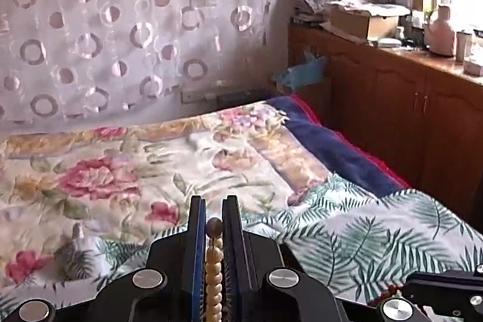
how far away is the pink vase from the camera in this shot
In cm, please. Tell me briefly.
Depth: 148.6cm.
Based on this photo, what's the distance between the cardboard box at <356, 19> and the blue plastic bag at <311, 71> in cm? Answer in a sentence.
My estimate is 39.2cm.
